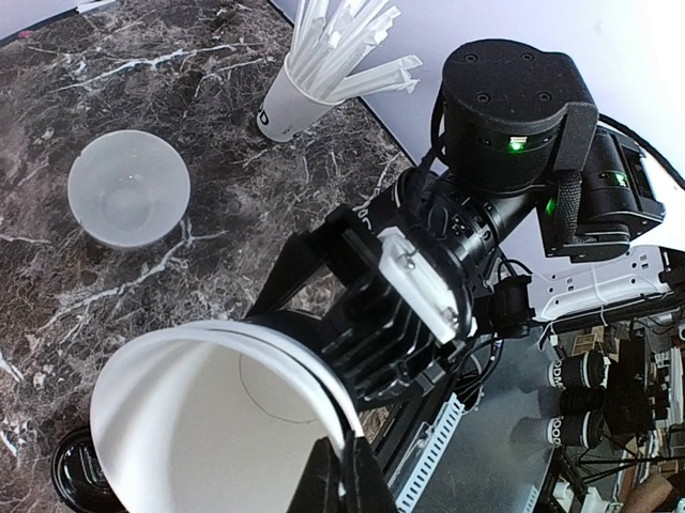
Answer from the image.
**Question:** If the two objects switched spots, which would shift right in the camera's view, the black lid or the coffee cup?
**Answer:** the black lid

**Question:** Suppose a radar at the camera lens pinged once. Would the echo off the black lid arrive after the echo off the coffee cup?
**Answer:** yes

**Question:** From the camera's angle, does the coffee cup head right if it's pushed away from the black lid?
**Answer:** yes

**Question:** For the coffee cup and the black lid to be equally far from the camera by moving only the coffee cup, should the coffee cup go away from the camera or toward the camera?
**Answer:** away from the camera

